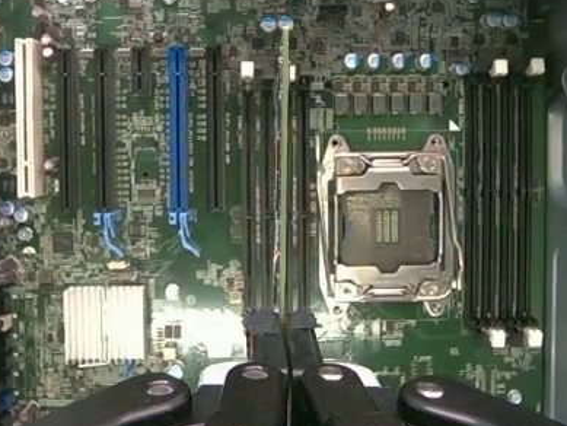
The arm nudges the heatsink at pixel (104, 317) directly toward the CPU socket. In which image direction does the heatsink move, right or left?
right
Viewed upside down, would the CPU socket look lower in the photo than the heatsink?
yes
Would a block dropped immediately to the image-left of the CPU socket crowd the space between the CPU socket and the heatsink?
yes
